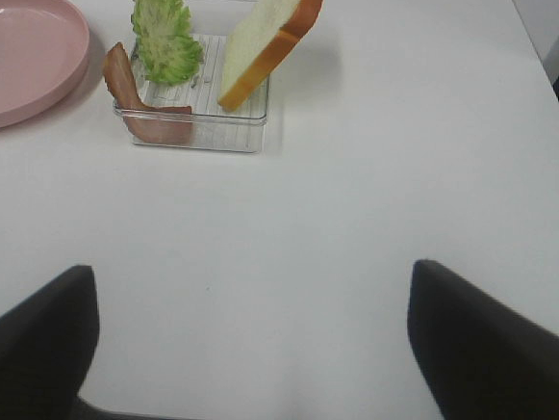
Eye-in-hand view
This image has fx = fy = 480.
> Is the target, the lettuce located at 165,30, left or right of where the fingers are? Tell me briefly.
I'm going with left.
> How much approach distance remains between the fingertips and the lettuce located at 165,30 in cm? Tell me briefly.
42.3 centimetres forward.
